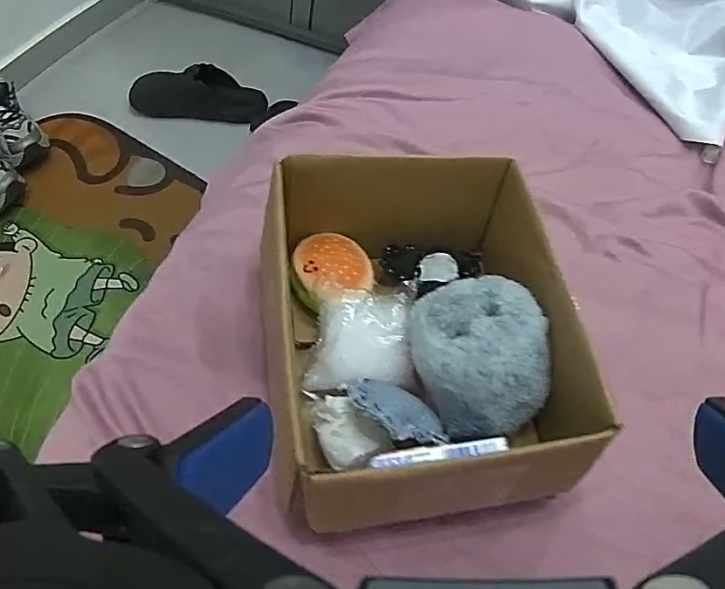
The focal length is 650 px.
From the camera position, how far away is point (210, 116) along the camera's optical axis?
125.2 centimetres

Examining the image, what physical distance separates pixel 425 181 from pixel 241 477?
31.2 cm

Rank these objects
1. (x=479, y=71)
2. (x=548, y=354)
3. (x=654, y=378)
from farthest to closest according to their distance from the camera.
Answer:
1. (x=479, y=71)
2. (x=654, y=378)
3. (x=548, y=354)

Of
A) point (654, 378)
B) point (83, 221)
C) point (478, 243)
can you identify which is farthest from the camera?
point (83, 221)

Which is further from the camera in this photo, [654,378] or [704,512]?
[654,378]

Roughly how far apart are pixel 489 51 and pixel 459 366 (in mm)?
440

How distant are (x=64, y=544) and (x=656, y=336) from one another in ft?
1.452

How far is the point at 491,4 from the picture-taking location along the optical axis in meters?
0.709

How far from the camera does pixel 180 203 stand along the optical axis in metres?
1.111

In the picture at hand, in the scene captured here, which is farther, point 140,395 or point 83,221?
point 83,221

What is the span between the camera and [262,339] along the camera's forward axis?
407 mm

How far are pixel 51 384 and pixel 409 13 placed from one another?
700 millimetres

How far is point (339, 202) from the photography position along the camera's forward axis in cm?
41.4

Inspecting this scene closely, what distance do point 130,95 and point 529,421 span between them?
1146 mm

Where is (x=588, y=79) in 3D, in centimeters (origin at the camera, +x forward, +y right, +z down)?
(63.7, 23.6, -23.0)

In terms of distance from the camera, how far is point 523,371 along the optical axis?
334 mm

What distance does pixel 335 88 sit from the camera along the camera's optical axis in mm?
585

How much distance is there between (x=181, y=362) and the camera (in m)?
0.389

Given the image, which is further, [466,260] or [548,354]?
[466,260]

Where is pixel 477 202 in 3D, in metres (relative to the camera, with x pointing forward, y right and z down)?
(0.429, 0.077, -0.062)

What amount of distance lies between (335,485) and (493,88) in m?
0.460

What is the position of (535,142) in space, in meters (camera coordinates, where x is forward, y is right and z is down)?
(0.563, 0.155, -0.138)

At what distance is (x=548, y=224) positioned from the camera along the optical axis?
1.627 feet
